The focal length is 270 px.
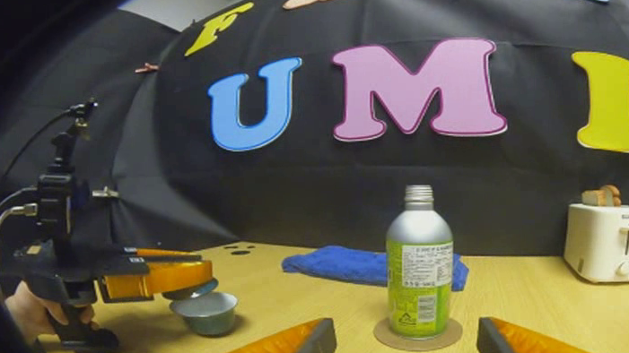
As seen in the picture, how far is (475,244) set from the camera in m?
0.495

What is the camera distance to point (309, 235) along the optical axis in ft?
2.213

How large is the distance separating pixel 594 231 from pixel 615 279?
0.109 meters

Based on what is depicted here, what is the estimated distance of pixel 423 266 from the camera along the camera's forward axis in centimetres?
21.8

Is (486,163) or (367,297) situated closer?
(367,297)

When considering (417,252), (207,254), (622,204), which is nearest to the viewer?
(417,252)

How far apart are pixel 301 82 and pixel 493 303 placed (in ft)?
2.085

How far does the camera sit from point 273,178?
2.248ft

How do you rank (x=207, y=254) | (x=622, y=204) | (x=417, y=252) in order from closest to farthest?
(x=417, y=252)
(x=622, y=204)
(x=207, y=254)

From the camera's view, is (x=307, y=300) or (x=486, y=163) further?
(x=486, y=163)

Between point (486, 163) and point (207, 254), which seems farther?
point (207, 254)

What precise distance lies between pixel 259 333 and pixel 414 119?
504 mm

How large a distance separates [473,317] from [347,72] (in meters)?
0.583

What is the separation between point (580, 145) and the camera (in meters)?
0.356

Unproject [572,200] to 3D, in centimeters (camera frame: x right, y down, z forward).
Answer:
(53.2, 2.3, 37.6)

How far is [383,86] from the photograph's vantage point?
54.1cm

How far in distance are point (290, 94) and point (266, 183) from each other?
25.7 cm

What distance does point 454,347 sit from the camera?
7.26 inches

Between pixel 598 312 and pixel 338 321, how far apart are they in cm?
34.6

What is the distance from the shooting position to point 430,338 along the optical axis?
0.688 feet

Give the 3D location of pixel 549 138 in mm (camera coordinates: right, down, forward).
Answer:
(456, -125, 395)

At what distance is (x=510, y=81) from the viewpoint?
0.422 meters

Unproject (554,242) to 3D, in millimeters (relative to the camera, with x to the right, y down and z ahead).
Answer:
(516, 141, 401)
